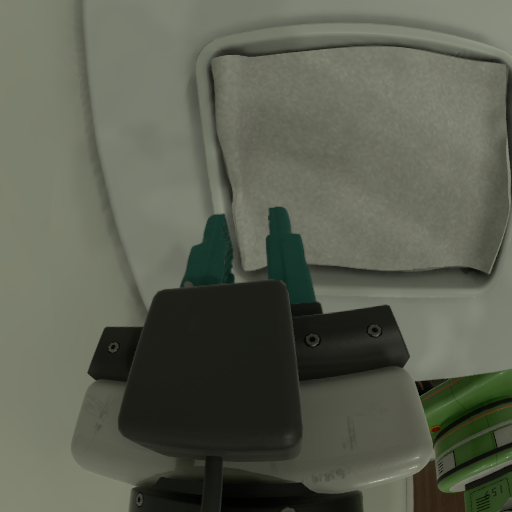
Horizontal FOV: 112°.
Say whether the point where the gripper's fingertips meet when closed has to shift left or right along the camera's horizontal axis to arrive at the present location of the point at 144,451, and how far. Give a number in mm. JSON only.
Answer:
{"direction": "left", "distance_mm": 22}

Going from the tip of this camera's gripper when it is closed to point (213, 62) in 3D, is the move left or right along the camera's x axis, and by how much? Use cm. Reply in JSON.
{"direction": "left", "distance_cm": 3.3}

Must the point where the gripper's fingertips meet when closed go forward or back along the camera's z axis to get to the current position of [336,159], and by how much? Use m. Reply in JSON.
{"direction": "forward", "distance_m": 0.064}

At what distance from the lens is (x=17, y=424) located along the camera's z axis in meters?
0.177

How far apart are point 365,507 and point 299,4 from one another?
2257mm

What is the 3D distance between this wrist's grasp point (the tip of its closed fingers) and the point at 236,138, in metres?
0.112

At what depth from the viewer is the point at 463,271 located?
23.5cm

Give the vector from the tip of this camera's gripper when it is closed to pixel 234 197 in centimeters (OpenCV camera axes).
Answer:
(-1.7, -4.1, 9.1)

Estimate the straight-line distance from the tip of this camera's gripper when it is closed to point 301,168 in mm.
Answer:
112

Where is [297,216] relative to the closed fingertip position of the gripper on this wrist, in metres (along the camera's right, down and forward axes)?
(0.045, -0.024, 0.100)

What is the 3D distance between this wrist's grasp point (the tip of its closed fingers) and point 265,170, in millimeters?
111

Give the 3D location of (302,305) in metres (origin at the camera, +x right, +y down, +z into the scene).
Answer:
(0.016, 0.017, 0.087)

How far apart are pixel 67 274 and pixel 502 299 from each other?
1.945ft

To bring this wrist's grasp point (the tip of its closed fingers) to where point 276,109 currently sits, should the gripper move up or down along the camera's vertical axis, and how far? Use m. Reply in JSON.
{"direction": "up", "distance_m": 0.119}

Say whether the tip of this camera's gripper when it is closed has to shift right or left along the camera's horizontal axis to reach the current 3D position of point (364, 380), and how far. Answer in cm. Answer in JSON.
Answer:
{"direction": "right", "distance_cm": 3.0}

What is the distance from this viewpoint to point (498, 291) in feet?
0.779

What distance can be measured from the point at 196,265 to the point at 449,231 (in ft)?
0.821

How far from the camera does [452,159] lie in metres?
0.189

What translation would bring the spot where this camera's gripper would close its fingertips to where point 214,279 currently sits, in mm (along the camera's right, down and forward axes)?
(-13, 25, -51)

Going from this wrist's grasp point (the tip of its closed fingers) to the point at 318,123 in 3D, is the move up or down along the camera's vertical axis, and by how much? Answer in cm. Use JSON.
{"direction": "up", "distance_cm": 10.4}
